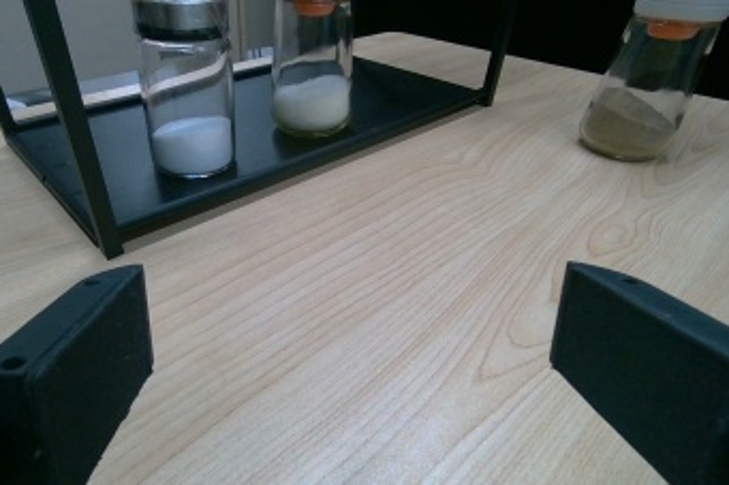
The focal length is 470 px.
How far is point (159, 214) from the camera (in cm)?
28.0
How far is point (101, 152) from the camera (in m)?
0.35
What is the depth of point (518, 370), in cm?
20.4
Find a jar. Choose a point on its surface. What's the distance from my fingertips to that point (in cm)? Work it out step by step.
Where the fingertips would meet: pixel (341, 287), depth ≈ 11.4 cm
Jar: pixel (644, 86), depth ≈ 34.3 cm
Forward = object depth − fingertip depth = 34.3 − 11.4 = 22.9 cm
Right of the fingertips ≈ 24.6 cm
Down from the fingertips ≈ -13.5 cm
Total distance = √(forward² + right² + down²) = √(22.9² + 24.6² + (-13.5)²) = 36.2 cm
